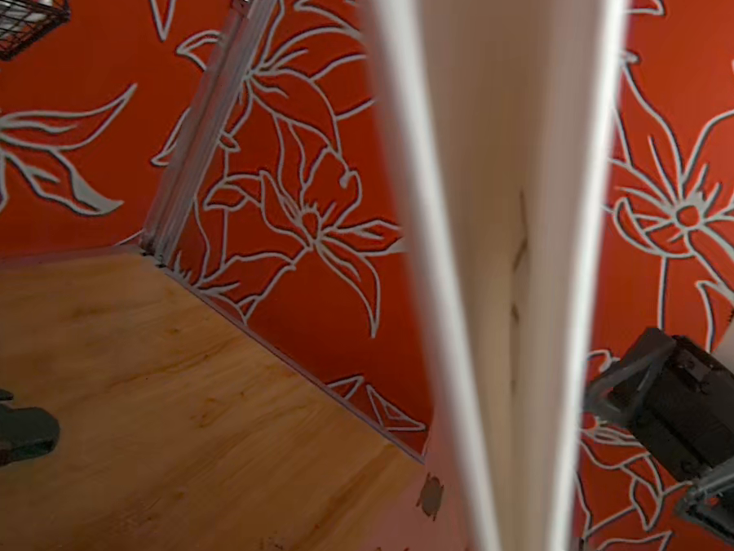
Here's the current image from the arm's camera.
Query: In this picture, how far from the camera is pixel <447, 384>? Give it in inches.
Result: 2.6
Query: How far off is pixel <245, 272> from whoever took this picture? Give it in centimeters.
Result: 93.3
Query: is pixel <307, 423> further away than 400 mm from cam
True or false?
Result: true
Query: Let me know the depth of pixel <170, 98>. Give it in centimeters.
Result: 84.9
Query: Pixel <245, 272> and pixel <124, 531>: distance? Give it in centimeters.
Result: 47.1
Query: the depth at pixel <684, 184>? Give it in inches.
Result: 24.3
